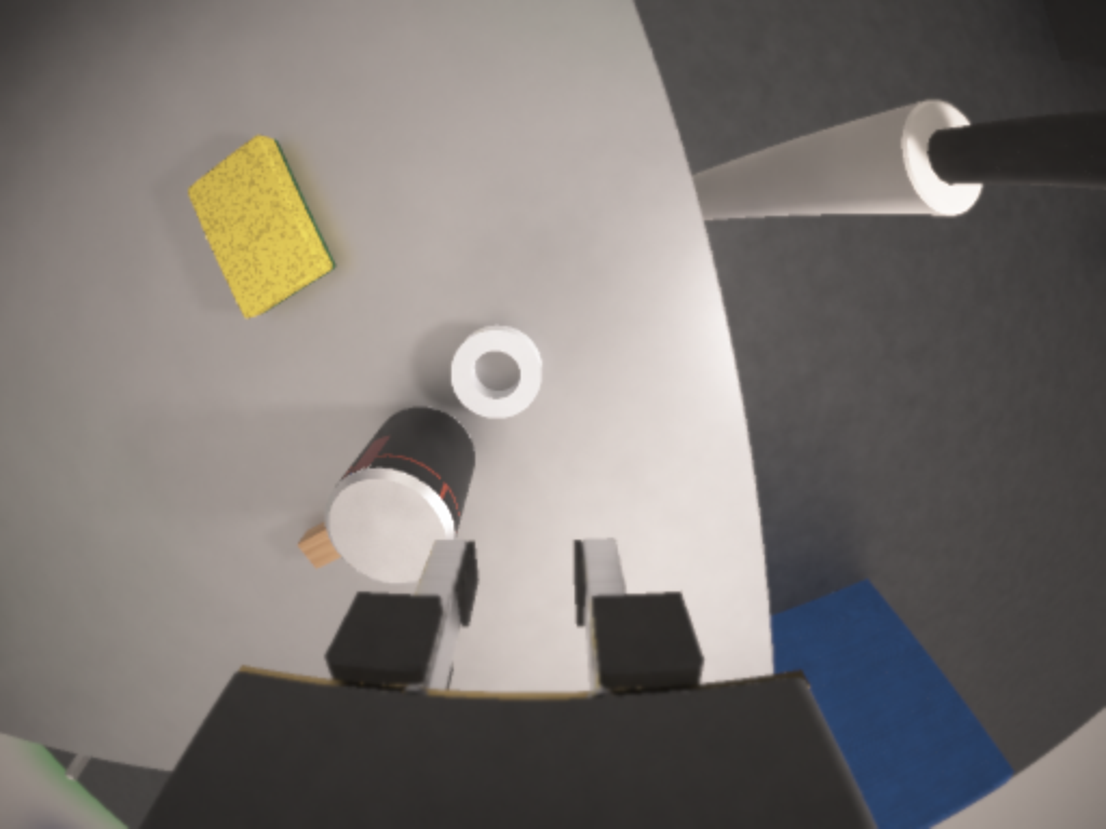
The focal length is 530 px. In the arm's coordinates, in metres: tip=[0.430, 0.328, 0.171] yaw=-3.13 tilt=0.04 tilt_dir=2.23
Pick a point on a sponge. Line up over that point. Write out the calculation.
Sponge: at (260, 227)
Spot straight below the gripper: (533, 379)
Offset right in the image ≈ -0.175 m
Offset up in the image ≈ 0.110 m
Image right, in the arm's axes = (cos(yaw), sin(yaw)) = (cos(-3.13), sin(-3.13)) = (-1.000, -0.012)
Image up, in the arm's axes = (-sin(yaw), cos(yaw)) = (0.012, -1.000)
Move = offset right * image right + offset up * image up = -0.175 * (-1.000, -0.012) + 0.110 * (0.012, -1.000) = (0.176, -0.108) m
Target = tip + move = (0.430, 0.328) + (0.176, -0.108) = (0.606, 0.220) m
Distance to move = sqrt(0.176^2 + (-0.108)^2) = 0.206 m
Already lined up (within 0.02 m)? 0.206 >= 0.02, so no
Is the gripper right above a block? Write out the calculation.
Block: at (318, 547)
Spot straight below the gripper: (533, 379)
Offset right in the image ≈ -0.171 m
Offset up in the image ≈ -0.127 m
Image right, in the arm's axes = (cos(yaw), sin(yaw)) = (cos(-3.13), sin(-3.13)) = (-1.000, -0.012)
Image up, in the arm's axes = (-sin(yaw), cos(yaw)) = (0.012, -1.000)
Move = offset right * image right + offset up * image up = -0.171 * (-1.000, -0.012) + (-0.127) * (0.012, -1.000) = (0.169, 0.129) m
Target = tip + move = (0.430, 0.328) + (0.169, 0.129) = (0.599, 0.457) m
Distance to move = sqrt(0.169^2 + 0.129^2) = 0.213 m
Lined up (within 0.02 m)? 0.213 >= 0.02, so no
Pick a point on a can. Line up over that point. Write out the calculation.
Can: at (402, 495)
Spot straight below the gripper: (533, 379)
Offset right in the image ≈ -0.067 m
Offset up in the image ≈ -0.034 m
Image right, in the arm's axes = (cos(yaw), sin(yaw)) = (cos(-3.13), sin(-3.13)) = (-1.000, -0.012)
Image up, in the arm's axes = (-sin(yaw), cos(yaw)) = (0.012, -1.000)
Move = offset right * image right + offset up * image up = -0.067 * (-1.000, -0.012) + (-0.034) * (0.012, -1.000) = (0.067, 0.035) m
Target = tip + move = (0.430, 0.328) + (0.067, 0.035) = (0.497, 0.363) m
Distance to move = sqrt(0.067^2 + 0.035^2) = 0.076 m
Already lined up (within 0.02 m)? 0.076 >= 0.02, so no
